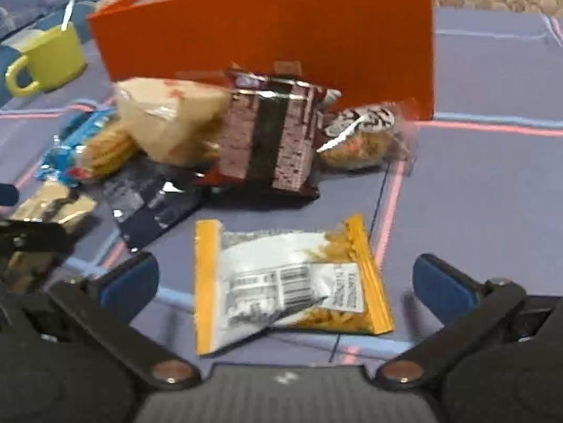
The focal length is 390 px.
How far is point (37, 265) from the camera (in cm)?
20.5
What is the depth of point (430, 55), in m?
0.229
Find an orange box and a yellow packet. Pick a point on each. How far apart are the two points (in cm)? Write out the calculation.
Orange box: pixel (357, 35), depth ≈ 23.5 cm
Yellow packet: pixel (296, 278), depth ≈ 15.6 cm
Offset in the image plane ≈ 13.2 cm
Depth offset = 23.5 - 15.6 = 7.9 cm
Straight-line distance = sqrt(offset in the image plane^2 + depth offset^2) = sqrt(13.2^2 + 7.9^2) = 15.4 cm
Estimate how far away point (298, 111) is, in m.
0.212
